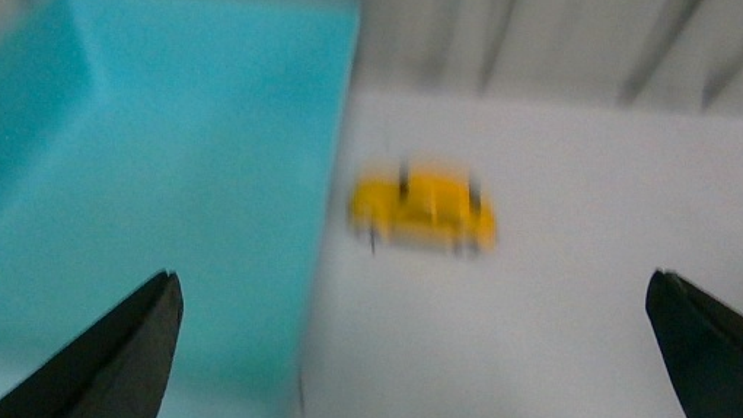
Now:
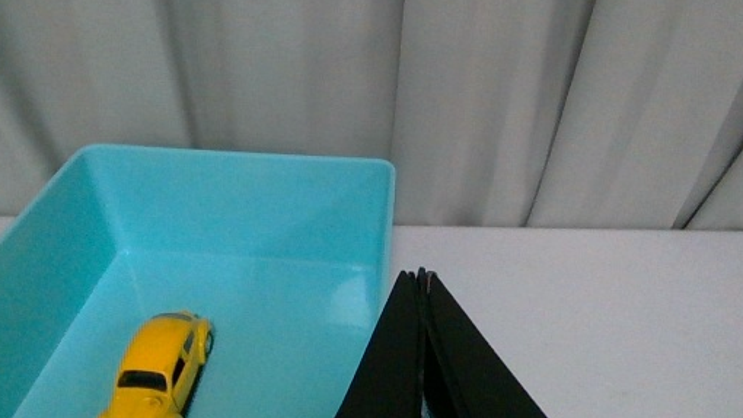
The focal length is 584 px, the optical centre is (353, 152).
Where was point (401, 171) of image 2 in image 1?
[368, 19]
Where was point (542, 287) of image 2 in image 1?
[491, 138]
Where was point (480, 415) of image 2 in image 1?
on the gripper
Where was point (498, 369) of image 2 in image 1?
on the gripper
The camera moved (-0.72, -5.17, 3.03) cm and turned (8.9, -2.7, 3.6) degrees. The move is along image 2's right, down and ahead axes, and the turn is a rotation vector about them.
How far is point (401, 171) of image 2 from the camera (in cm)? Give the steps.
Same point in image 1: (368, 19)
Lens distortion: small
Without the rotation = (368, 19) rotated by (-8.9, 2.7, -3.6) degrees = (390, 110)
Parallax in y = 110 - 171 = -61 px
Pixels from centre = 110 - 152 = -42 px
Depth = (focal length · move down - pixels from centre · move ahead) / parallax = (584 · (-5.17) - (-42) · 3.03) / (-61) = (-3019.28 - (-127.26)) / (-61) = -2892.02 / (-61) = 47.4 cm
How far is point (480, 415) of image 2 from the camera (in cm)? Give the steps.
Same point in image 1: it moves with the camera, so can't triangulate
Depth ≈ 6.7 cm
